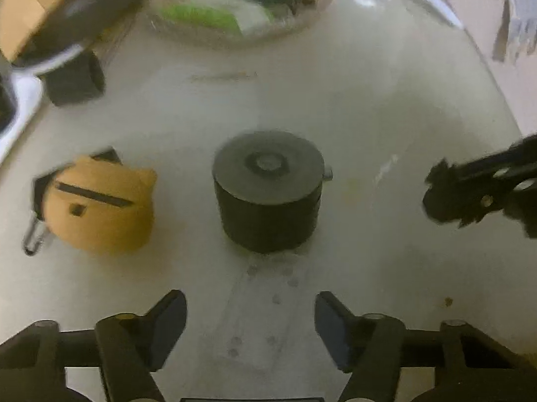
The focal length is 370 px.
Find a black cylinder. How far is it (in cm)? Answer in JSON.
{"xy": [269, 192], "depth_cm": 17.7}
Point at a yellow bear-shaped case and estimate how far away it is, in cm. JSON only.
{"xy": [101, 207], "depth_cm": 18.6}
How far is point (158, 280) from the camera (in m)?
0.205
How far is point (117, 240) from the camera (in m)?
0.189
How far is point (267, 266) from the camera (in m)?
0.207
